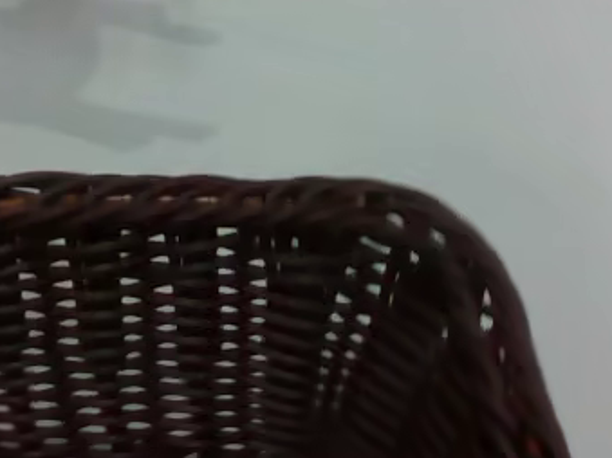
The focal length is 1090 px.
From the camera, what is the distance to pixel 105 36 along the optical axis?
1.523ft

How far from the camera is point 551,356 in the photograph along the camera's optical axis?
14.64 inches

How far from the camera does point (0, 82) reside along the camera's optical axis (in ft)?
1.423

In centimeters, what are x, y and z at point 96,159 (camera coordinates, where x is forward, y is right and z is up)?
(40.5, -7.8, 2.6)

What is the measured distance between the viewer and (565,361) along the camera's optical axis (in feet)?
1.216

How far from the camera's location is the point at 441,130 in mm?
450

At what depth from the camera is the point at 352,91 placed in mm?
462

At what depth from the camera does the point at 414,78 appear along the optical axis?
47.5cm

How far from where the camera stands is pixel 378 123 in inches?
17.65

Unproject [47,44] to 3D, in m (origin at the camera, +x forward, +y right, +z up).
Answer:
(0.456, -0.109, 0.078)

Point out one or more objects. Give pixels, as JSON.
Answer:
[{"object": "basket", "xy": [141, 390]}]
